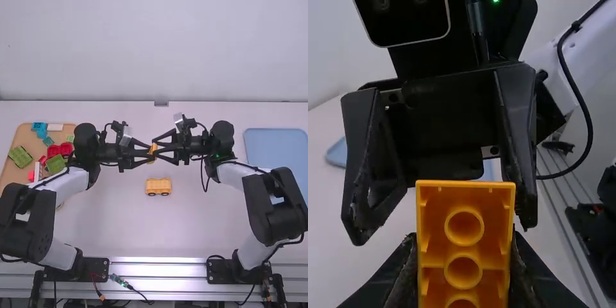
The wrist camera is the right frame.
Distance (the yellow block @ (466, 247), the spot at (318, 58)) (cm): 79
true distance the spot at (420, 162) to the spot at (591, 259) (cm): 44
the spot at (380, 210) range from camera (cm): 10
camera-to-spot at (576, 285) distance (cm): 41
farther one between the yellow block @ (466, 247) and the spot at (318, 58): spot at (318, 58)
